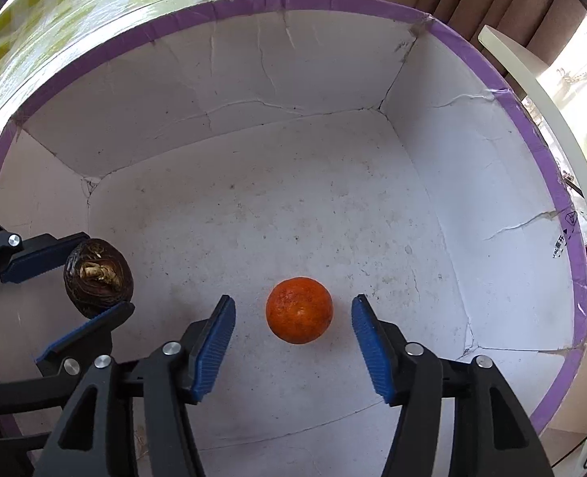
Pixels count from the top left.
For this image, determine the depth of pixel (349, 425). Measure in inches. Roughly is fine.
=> 5
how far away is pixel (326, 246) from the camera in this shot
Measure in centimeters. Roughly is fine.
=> 17
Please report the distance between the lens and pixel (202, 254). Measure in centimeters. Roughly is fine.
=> 16
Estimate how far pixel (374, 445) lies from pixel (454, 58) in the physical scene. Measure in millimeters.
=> 278
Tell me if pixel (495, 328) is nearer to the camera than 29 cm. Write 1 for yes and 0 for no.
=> 1
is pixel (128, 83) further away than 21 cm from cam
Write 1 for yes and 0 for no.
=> 0
